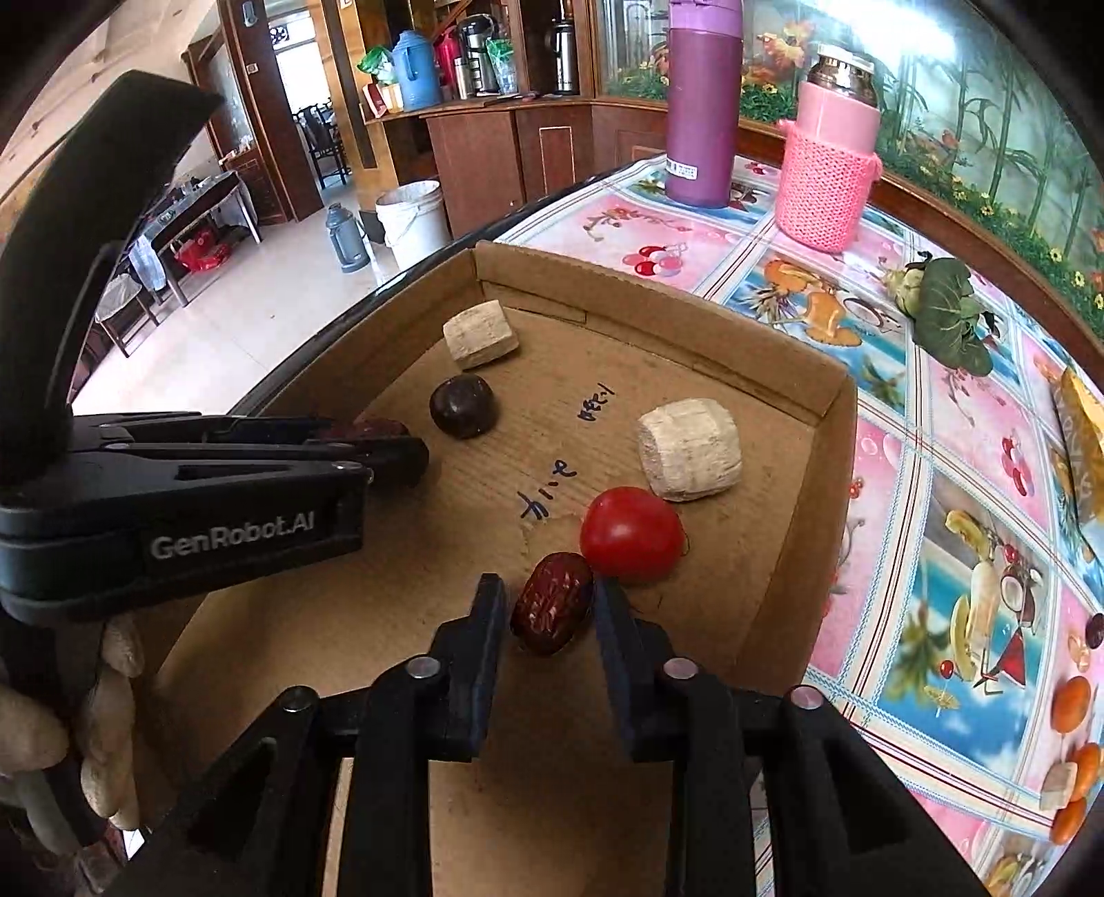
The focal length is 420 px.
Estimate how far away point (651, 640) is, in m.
0.09
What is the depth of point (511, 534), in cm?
15.0
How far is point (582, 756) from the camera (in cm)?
10.8
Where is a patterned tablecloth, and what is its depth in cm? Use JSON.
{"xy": [891, 442], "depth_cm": 16.1}
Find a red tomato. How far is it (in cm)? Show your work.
Pixel: (632, 533)
Edges: (583, 518), (684, 555)
Size in the image = √((684 − 583)² + (555 − 518)²) = 108 px
True size ≈ 3.3 cm
Depth = focal length × true size / size in the image = 420 × 3.3 / 108 = 12.8 cm
